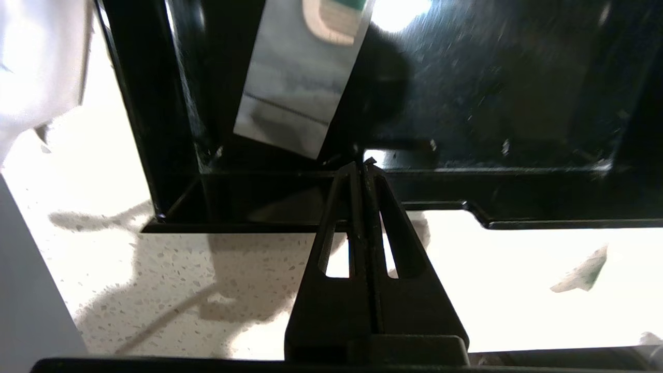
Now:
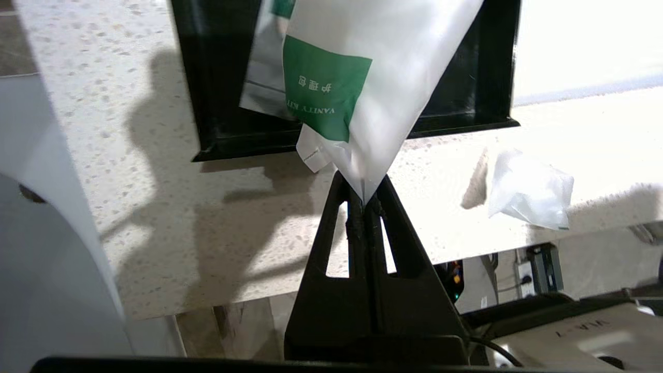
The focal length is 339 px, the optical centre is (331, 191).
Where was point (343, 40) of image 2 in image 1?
moved
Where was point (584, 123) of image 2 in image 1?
out of view
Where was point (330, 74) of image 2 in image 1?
moved
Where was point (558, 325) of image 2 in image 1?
out of view
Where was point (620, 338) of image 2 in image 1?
out of view
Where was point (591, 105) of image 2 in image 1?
out of view
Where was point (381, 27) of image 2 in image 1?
out of view
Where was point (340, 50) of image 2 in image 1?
moved
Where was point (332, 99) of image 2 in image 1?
moved
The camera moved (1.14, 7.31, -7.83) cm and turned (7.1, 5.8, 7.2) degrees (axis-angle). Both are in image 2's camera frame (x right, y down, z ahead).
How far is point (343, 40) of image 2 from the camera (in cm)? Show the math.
In image 1: it moved, so can't triangulate
Depth ~ 8.0 cm
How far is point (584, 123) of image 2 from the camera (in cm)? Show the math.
In image 1: out of view, so can't triangulate
Depth ~ 28.6 cm
